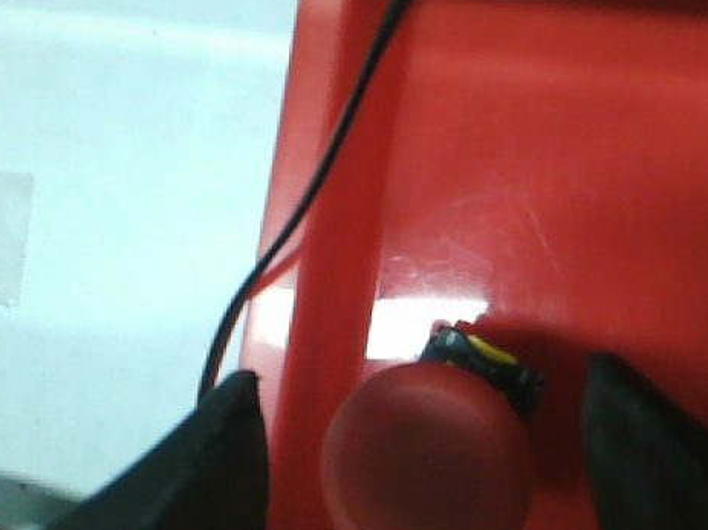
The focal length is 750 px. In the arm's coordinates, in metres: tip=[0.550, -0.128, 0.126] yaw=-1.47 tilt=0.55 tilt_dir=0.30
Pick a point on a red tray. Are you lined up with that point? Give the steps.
Red tray: at (633, 153)
Going straight down, the gripper lands at: (447, 414)
Gap right in the image: about 0.046 m
Gap up in the image: about 0.063 m
Image right, in the arm's axes = (cos(yaw), sin(yaw)) = (cos(-1.47), sin(-1.47)) = (0.101, -0.995)
Image up, in the arm's axes = (-sin(yaw), cos(yaw)) = (0.995, 0.101)
Move = gap right * image right + gap up * image up = 0.046 * (0.101, -0.995) + 0.063 * (0.995, 0.101) = (0.067, -0.039) m
Goal = tip + move = (0.550, -0.128) + (0.067, -0.039) = (0.617, -0.167) m
Length of the move = sqrt(0.067^2 + (-0.039)^2) = 0.078 m
Lined up (within 0.02 m)? 0.078 >= 0.02, so no
